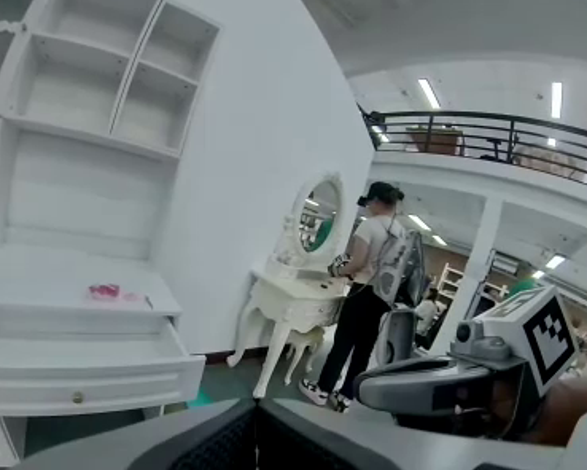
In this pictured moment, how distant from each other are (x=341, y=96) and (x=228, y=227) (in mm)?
1387

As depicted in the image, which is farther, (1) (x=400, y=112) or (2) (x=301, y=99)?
(1) (x=400, y=112)

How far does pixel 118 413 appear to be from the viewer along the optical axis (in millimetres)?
797

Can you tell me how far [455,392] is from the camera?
14.3 cm

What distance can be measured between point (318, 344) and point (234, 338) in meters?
0.672

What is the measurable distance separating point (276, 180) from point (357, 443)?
160.9 centimetres

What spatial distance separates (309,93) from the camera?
1.640 m

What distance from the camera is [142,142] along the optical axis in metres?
0.807

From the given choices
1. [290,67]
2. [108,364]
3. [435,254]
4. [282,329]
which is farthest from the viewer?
[435,254]

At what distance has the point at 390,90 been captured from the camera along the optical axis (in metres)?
5.037

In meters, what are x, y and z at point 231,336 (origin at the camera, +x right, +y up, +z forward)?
(-0.447, -0.746, 1.615)

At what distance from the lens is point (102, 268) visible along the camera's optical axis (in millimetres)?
782

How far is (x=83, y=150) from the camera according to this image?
82.6cm

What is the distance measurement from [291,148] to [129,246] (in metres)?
1.180

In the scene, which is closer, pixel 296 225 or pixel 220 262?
pixel 220 262

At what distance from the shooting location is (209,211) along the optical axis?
1318 millimetres

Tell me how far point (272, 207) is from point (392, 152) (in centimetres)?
344.8

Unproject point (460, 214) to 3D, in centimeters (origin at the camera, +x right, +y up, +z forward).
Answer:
(326.0, 49.5, 442.8)

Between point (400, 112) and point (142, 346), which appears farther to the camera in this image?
point (400, 112)

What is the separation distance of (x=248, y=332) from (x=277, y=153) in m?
1.272

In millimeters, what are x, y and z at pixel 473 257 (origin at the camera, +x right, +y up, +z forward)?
(2467, -215, 3006)

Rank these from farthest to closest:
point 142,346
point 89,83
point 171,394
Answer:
point 89,83 → point 142,346 → point 171,394

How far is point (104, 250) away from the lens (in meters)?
0.945
